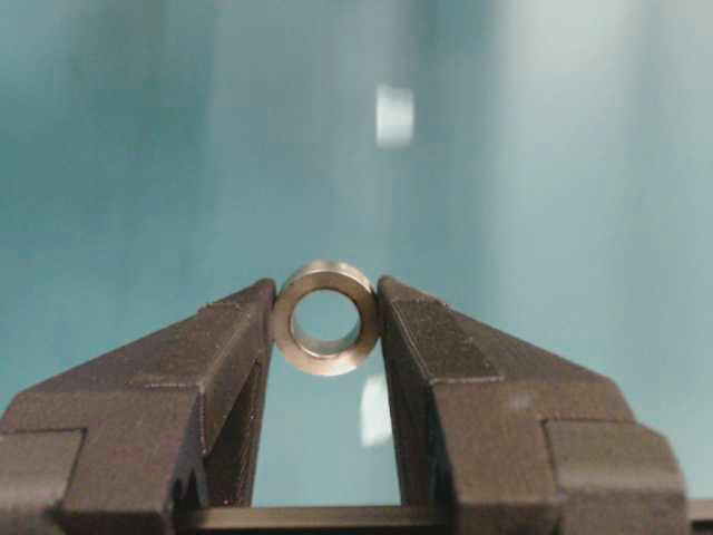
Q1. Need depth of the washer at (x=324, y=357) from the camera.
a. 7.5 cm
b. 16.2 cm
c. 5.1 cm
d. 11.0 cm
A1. b.

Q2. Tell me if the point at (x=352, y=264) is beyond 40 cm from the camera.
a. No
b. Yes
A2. a.

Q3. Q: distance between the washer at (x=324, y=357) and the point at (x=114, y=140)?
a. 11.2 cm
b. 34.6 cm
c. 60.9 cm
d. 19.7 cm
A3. a.

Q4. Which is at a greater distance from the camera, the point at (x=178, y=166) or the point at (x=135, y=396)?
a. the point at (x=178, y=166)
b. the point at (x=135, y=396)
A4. a.

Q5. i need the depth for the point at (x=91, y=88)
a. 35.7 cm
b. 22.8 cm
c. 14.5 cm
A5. b.

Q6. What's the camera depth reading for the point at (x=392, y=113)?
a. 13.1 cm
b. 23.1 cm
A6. b.

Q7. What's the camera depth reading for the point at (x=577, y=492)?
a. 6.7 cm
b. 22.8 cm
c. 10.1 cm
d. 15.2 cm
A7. a.

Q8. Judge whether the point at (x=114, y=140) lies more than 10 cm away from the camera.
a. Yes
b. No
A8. a.

